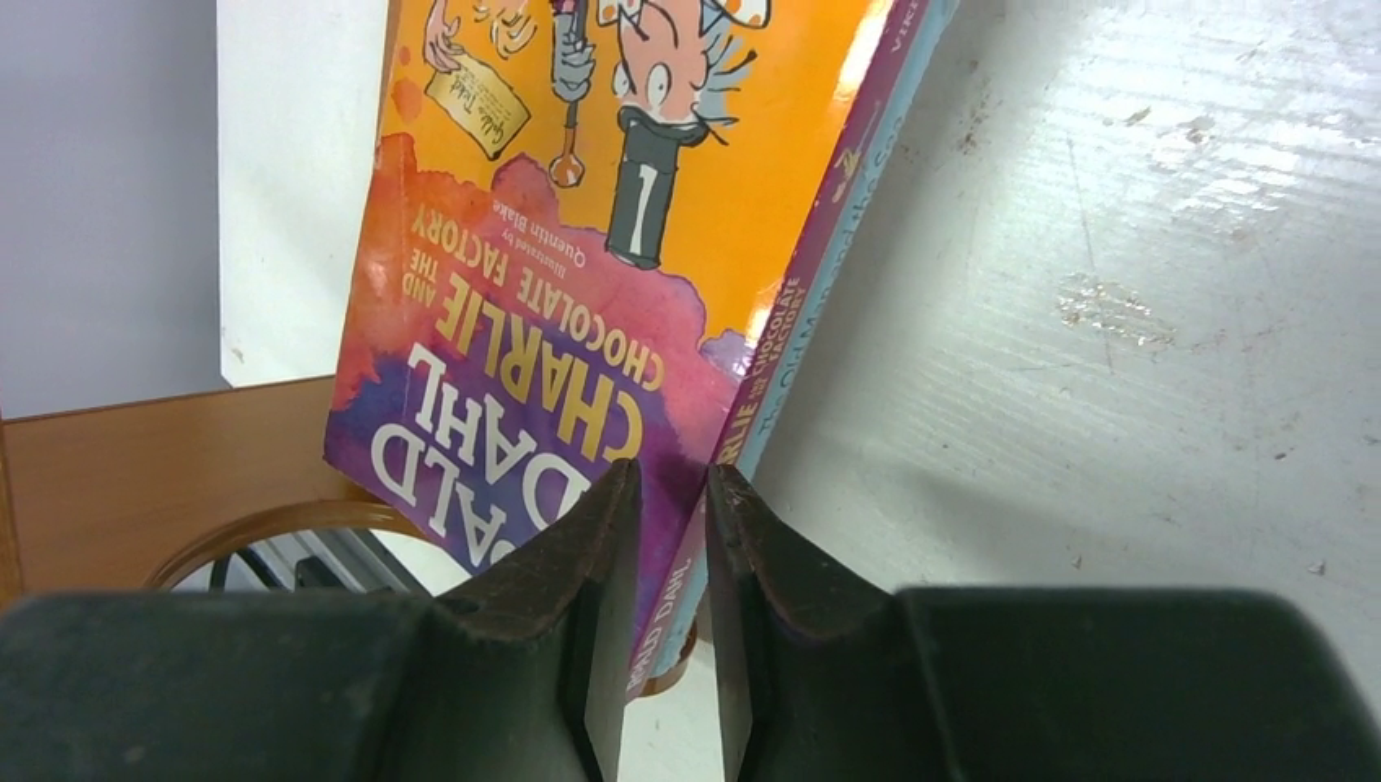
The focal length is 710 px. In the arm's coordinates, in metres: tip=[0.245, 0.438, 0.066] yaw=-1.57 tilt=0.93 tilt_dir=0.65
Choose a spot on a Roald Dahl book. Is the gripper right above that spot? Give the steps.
Roald Dahl book: pixel (621, 191)
Going straight down, the gripper lands at: (686, 470)
Gap right in the picture: about -0.016 m
Gap up in the picture: about 0.059 m
Picture right, in the arm's axes = (cos(yaw), sin(yaw)) = (cos(-1.57), sin(-1.57)) = (0.001, -1.000)
Picture up, in the arm's axes = (-sin(yaw), cos(yaw)) = (1.000, 0.001)
Move = gap right * picture right + gap up * picture up = -0.016 * (0.001, -1.000) + 0.059 * (1.000, 0.001) = (0.059, 0.016) m
Goal = tip + move = (0.245, 0.438) + (0.059, 0.016) = (0.304, 0.454) m
Length of the move = sqrt(0.059^2 + 0.016^2) = 0.061 m
Lined up (within 0.02 m)? 0.061 >= 0.02, so no
